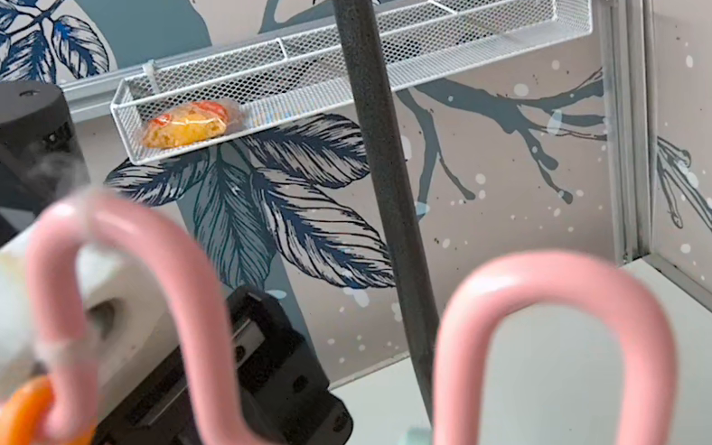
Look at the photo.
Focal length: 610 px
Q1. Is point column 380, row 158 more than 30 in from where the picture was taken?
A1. no

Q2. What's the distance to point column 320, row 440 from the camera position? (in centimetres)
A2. ~22.9 cm

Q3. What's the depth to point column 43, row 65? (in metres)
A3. ~0.612 m

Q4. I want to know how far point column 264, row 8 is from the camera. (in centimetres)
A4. ~62.9 cm

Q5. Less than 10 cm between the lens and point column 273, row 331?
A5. no

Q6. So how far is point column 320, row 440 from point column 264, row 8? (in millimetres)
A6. ~492 mm

